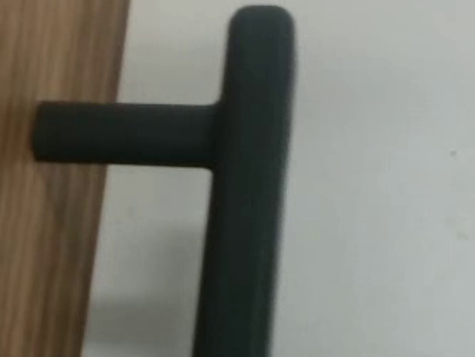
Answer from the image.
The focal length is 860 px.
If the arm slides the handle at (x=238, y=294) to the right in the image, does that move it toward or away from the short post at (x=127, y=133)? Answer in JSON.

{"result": "away from"}

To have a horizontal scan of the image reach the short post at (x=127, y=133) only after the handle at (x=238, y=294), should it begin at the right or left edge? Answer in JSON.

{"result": "right"}

